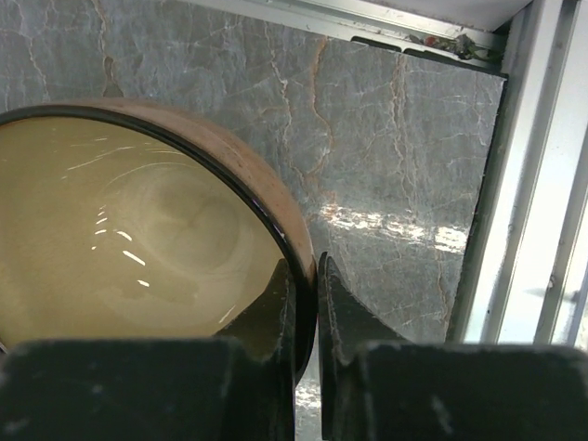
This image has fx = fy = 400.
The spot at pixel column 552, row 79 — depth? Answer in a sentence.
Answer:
The range from the camera to the spot at pixel column 552, row 79 is 20 centimetres.
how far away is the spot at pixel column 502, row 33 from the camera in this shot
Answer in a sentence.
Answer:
The picture puts the spot at pixel column 502, row 33 at a depth of 24 centimetres.
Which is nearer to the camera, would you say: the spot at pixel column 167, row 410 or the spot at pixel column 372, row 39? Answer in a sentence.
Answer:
From the camera's viewpoint, the closer of the spot at pixel column 167, row 410 and the spot at pixel column 372, row 39 is the spot at pixel column 167, row 410.
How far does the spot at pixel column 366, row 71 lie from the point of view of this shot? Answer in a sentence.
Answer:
The z-distance from the camera to the spot at pixel column 366, row 71 is 20 centimetres.
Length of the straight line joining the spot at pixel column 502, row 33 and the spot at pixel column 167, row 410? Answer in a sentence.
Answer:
The estimated distance from the spot at pixel column 167, row 410 to the spot at pixel column 502, row 33 is 28 centimetres.
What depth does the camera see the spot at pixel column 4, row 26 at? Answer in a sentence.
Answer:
The distance between the lens and the spot at pixel column 4, row 26 is 20 centimetres.
